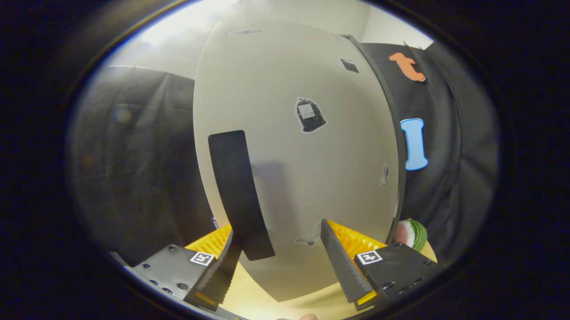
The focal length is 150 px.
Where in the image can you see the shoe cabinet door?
(303, 147)

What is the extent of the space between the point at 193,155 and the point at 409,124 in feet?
4.199

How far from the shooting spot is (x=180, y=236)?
0.601m

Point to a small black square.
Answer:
(349,65)

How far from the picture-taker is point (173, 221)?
0.602 meters

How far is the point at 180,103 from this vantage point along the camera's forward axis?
69.1cm

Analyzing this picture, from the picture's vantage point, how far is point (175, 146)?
0.683 metres

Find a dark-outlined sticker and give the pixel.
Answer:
(309, 116)

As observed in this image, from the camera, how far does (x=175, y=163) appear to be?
0.676 m

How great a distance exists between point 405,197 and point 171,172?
137.7 centimetres

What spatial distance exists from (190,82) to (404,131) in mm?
1455

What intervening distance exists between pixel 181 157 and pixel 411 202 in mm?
1414

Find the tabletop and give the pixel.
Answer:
[267, 307]

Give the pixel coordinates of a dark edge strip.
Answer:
[399, 134]

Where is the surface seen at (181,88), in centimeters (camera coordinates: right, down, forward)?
(-76.5, -63.4, 67.1)

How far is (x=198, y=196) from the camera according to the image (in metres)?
0.778

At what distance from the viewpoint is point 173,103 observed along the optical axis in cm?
64.2

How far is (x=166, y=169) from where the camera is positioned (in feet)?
2.043

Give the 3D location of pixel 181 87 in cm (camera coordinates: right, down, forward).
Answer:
(-76.7, -64.2, 66.9)
